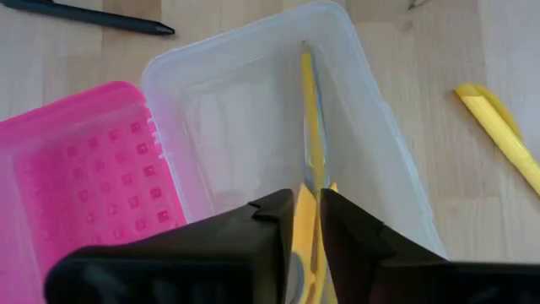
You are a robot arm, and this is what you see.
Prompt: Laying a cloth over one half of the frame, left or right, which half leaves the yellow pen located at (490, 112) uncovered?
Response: Left.

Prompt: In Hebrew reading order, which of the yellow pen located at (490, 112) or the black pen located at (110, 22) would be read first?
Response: The yellow pen.

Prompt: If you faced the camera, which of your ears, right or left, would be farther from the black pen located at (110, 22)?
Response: Left.

